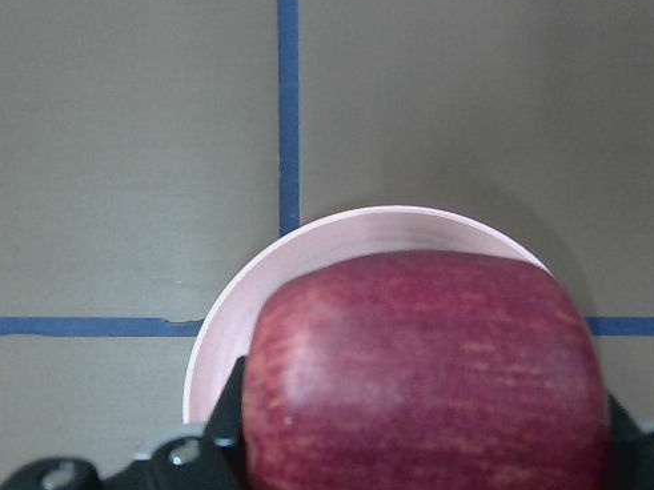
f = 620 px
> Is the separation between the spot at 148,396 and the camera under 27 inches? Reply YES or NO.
YES
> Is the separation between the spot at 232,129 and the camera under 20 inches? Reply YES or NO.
YES
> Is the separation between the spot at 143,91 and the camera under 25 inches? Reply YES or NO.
YES
